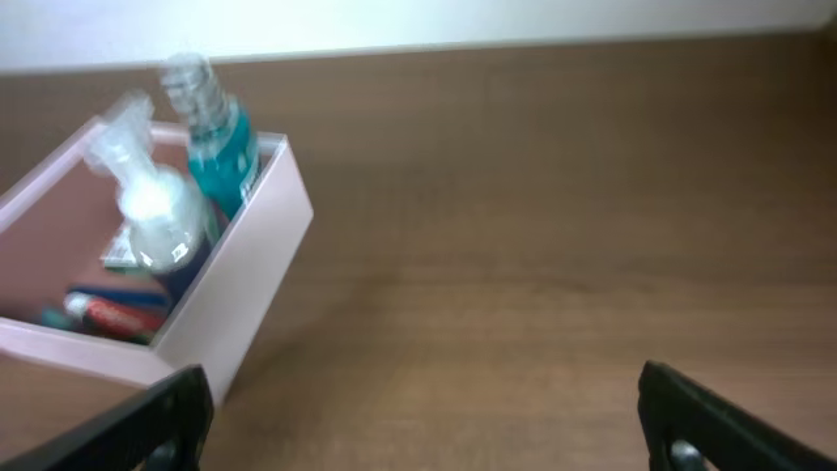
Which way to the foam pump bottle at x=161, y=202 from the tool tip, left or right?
left
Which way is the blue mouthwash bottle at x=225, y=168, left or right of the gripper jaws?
left
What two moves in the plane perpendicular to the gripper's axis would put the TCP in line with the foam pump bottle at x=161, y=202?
left by 0.160 metres / down by 0.021 metres
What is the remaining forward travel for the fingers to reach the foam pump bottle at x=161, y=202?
0.176 metres
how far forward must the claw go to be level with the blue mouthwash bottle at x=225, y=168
0.212 metres
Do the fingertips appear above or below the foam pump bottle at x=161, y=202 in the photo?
below
